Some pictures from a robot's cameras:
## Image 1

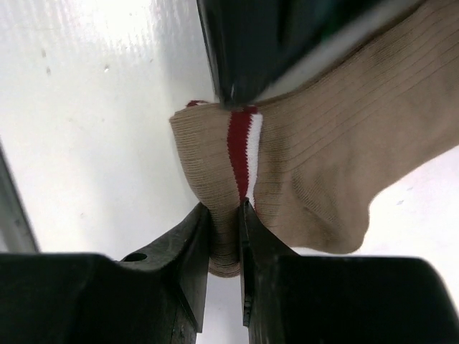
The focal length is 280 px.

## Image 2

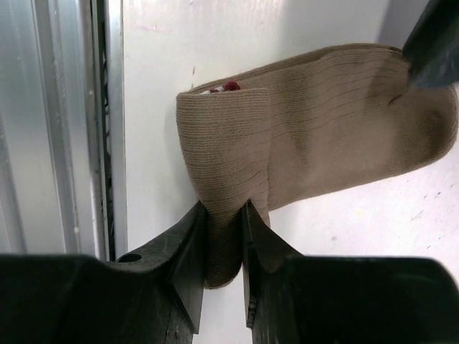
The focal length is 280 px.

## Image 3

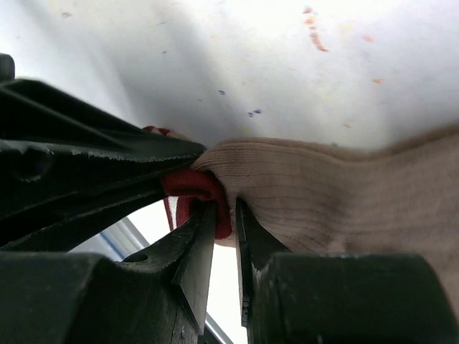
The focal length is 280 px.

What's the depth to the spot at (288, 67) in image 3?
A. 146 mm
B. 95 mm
B.
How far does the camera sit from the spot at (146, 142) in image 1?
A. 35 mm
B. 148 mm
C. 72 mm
B.
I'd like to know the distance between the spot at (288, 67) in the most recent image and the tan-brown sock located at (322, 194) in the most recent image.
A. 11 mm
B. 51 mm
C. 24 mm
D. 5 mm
B.
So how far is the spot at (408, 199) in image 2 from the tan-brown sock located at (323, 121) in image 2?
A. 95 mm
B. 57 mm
A.
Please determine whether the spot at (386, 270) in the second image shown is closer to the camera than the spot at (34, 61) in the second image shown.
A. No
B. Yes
B.
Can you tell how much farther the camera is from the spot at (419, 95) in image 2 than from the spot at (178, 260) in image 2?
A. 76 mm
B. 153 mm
A.
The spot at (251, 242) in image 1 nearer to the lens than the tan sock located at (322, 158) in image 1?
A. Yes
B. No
A.
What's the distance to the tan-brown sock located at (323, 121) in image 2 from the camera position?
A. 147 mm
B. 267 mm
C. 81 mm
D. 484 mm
A.
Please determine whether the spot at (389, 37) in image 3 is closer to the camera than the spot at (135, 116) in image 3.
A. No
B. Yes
B.
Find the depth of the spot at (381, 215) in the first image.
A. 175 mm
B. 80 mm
A.
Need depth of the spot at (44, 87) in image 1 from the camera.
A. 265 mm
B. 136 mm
B.
